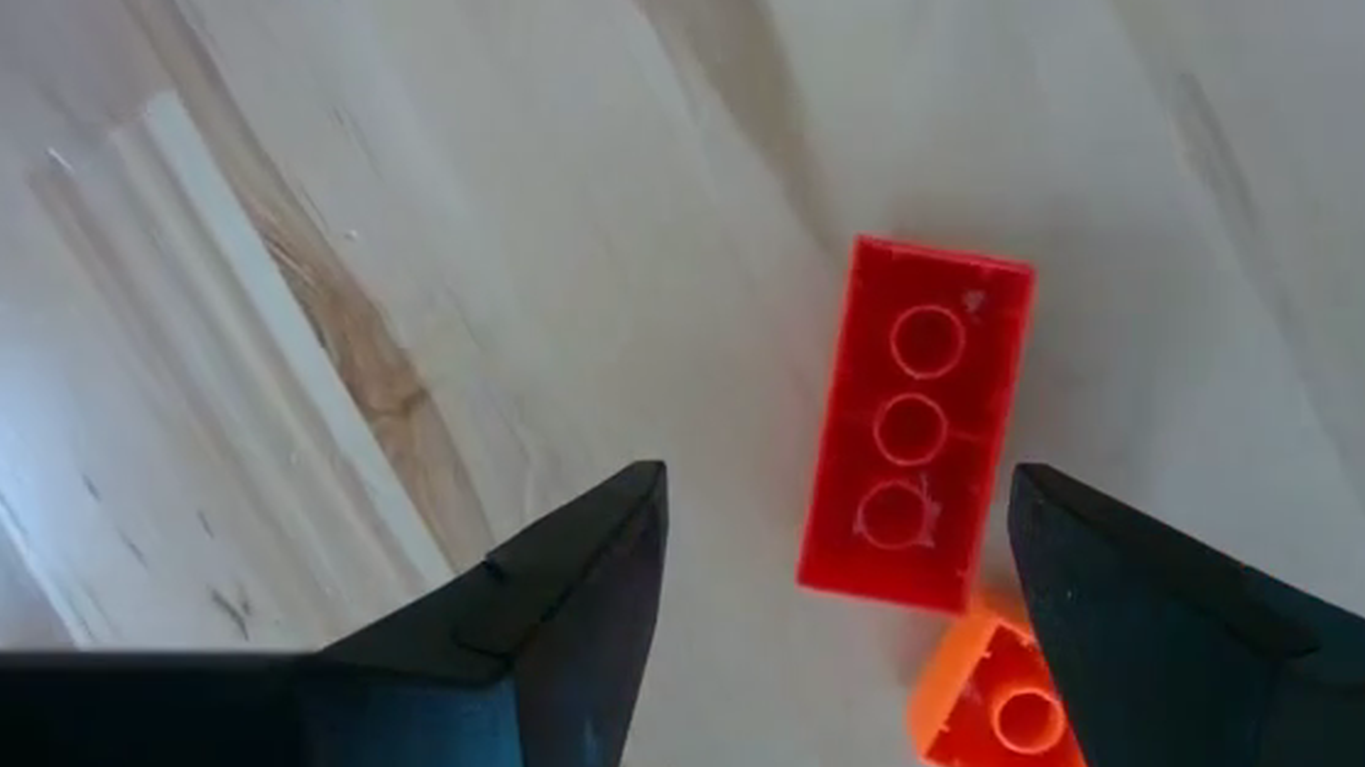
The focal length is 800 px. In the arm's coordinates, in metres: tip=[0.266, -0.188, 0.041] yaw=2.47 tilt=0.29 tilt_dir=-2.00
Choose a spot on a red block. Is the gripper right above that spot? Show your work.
Red block: at (915, 417)
Spot straight below the gripper: (850, 461)
Gap right in the image ≈ 0.012 m
Gap up in the image ≈ 0.008 m
Image right, in the arm's axes = (cos(yaw), sin(yaw)) = (cos(2.47), sin(2.47)) = (-0.783, 0.622)
Image up, in the arm's axes = (-sin(yaw), cos(yaw)) = (-0.622, -0.783)
Move = gap right × image right + gap up × image up = 0.012 × (-0.783, 0.622) + 0.008 × (-0.622, -0.783) = (-0.014, 0.001) m
New position = tip + move = (0.266, -0.188) + (-0.014, 0.001) = (0.252, -0.187) m
Length of the move = √((-0.014)² + 0.001²) = 0.014 m
Lined up (within 0.02 m)? 0.014 < 0.02, so yes
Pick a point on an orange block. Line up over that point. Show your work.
Orange block: at (1008, 726)
Spot straight below the gripper: (850, 461)
Gap right in the image ≈ 0.029 m
Gap up in the image ≈ -0.050 m
Image right, in the arm's axes = (cos(yaw), sin(yaw)) = (cos(2.47), sin(2.47)) = (-0.783, 0.622)
Image up, in the arm's axes = (-sin(yaw), cos(yaw)) = (-0.622, -0.783)
Move = gap right × image right + gap up × image up = 0.029 × (-0.783, 0.622) + (-0.050) × (-0.622, -0.783) = (0.008, 0.057) m
New position = tip + move = (0.266, -0.188) + (0.008, 0.057) = (0.274, -0.131) m
Length of the move = √(0.008² + 0.057²) = 0.058 m
Lined up before moving (within 0.02 m)? 0.058 ≥ 0.02, so no
